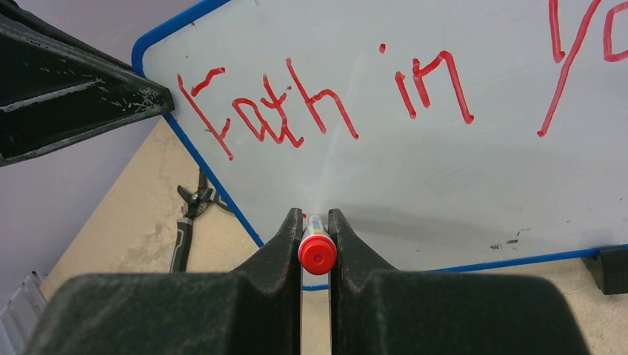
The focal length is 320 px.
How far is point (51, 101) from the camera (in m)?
0.154
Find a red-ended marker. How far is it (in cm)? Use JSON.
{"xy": [317, 247], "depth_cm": 9.5}
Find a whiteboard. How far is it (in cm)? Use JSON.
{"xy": [446, 103], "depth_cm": 15.5}
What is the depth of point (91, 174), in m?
0.512
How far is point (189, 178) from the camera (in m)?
0.441
